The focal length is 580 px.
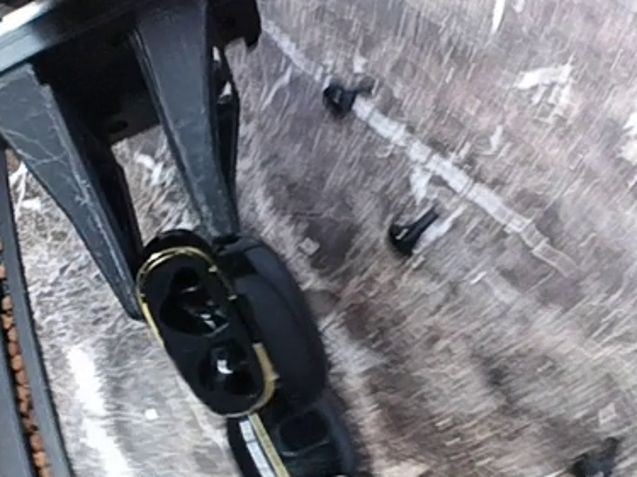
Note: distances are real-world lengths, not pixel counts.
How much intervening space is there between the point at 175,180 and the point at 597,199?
221 millimetres

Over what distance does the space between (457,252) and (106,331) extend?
167mm

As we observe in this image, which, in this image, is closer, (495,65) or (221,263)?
(221,263)

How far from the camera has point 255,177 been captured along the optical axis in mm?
297

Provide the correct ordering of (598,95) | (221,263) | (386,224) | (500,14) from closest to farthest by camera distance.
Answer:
(221,263) → (386,224) → (598,95) → (500,14)

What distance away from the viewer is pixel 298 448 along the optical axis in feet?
0.65

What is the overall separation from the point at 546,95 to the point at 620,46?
9.1cm

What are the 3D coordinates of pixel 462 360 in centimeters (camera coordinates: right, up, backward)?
(6.2, -5.1, -23.8)

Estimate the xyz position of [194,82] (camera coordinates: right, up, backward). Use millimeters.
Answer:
(-32, 41, -146)

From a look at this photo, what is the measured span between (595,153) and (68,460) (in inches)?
12.11

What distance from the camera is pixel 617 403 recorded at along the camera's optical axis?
0.731ft

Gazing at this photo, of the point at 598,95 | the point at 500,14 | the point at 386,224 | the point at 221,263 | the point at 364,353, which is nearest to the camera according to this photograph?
the point at 221,263

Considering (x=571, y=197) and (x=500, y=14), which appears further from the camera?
(x=500, y=14)

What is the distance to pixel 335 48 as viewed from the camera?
35.1 centimetres

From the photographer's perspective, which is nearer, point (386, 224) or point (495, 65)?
point (386, 224)

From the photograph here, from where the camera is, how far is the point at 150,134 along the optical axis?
318 mm

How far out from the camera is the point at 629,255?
0.26 meters

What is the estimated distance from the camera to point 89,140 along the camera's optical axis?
0.16 meters

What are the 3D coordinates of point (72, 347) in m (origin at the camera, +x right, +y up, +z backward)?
(-0.114, -0.049, -0.249)

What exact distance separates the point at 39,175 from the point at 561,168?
0.835 ft

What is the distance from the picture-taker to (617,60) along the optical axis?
1.127 ft

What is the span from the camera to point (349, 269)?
265 mm

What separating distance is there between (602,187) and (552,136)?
4.1 cm
